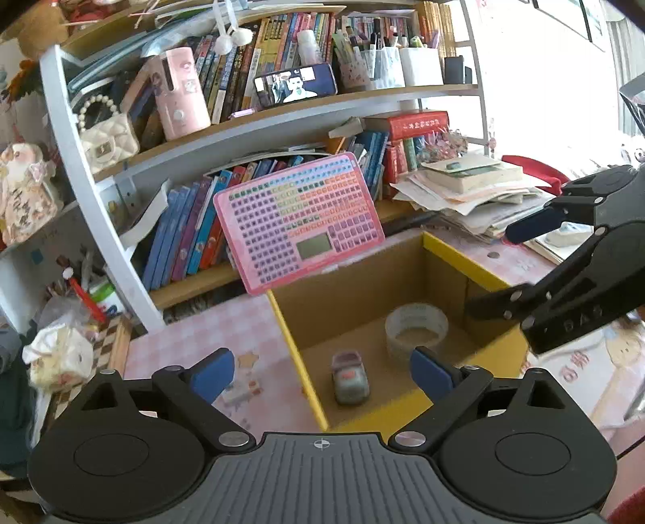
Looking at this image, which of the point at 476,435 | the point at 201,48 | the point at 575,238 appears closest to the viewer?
the point at 476,435

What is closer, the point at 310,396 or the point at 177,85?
the point at 310,396

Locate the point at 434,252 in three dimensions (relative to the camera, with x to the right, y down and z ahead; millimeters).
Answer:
(156, -37, 401)

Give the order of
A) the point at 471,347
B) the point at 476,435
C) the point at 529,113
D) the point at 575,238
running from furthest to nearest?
1. the point at 529,113
2. the point at 575,238
3. the point at 471,347
4. the point at 476,435

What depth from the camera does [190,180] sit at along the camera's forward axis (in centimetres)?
69.7

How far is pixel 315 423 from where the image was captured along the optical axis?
33.0 cm

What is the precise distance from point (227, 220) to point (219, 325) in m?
0.20

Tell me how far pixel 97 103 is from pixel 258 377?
1.856 ft

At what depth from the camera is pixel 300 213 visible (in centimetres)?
59.8

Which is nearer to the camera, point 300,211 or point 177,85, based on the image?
point 177,85

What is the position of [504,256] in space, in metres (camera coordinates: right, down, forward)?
(0.360, -0.043, 0.520)

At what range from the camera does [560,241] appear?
47.7cm

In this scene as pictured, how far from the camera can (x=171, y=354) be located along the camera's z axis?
483 mm

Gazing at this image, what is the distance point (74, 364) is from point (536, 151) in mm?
1805

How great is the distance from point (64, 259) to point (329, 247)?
2.055 ft

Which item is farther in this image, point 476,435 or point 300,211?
point 300,211

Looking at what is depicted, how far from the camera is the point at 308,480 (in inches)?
1.89

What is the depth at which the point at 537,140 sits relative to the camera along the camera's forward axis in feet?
3.64

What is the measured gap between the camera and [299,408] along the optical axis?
35.4 cm

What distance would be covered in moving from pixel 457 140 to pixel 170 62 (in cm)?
72.6

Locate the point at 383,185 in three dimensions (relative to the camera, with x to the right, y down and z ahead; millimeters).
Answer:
(153, -238, 732)

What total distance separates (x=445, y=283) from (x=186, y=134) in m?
0.48

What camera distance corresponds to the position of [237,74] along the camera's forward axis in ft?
1.60
